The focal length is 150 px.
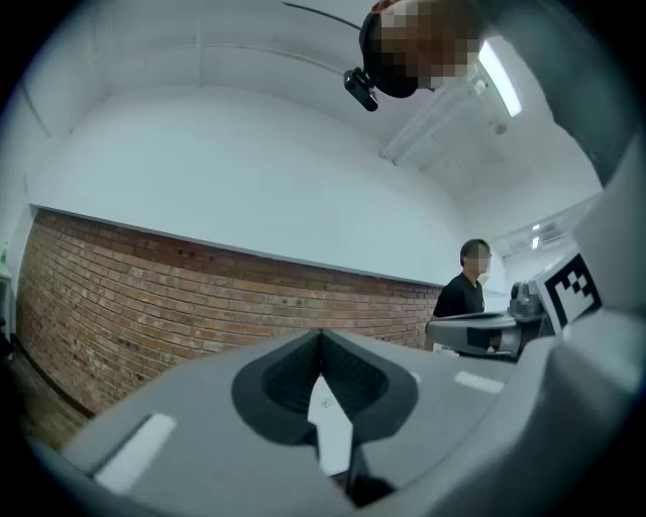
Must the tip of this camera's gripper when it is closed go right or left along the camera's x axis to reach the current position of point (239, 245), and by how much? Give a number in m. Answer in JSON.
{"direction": "left", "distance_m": 0.402}

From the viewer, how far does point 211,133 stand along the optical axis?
73.2 cm

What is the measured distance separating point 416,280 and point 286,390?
51.56 inches

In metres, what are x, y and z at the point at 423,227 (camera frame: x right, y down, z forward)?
(1.009, -0.299, 1.352)

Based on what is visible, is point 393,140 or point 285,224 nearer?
point 285,224

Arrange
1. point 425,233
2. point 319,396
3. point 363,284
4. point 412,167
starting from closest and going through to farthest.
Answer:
point 319,396
point 363,284
point 425,233
point 412,167

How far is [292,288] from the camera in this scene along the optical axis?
2.834 feet

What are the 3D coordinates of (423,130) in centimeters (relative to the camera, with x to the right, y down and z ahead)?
(102.7, -129.3, 111.5)

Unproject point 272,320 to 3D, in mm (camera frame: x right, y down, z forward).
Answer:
(-273, 343, 772)

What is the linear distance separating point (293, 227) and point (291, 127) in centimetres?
92.8

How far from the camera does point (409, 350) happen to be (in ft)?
0.216

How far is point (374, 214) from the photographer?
1.092 m

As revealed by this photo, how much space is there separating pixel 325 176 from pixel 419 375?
44.74 inches

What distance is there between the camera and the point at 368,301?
1.049 metres

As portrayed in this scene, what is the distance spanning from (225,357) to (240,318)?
808 mm

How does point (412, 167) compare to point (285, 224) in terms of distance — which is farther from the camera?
point (412, 167)

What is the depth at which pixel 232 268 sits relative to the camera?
2.503 feet

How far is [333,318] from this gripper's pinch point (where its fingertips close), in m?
0.868

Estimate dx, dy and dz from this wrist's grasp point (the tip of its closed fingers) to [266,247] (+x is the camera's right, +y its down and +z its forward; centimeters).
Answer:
(-28.1, -10.1, 61.6)

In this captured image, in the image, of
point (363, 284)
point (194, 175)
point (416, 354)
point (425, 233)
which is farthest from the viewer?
point (425, 233)

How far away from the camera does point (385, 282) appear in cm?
115.7

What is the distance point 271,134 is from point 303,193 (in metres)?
0.576

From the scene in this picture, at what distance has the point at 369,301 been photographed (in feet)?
3.454

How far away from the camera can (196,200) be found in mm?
629

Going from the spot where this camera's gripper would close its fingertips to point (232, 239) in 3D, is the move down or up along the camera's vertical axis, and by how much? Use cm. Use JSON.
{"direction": "up", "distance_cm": 13.8}

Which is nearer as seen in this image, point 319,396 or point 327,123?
point 319,396

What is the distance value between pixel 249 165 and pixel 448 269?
2037 mm
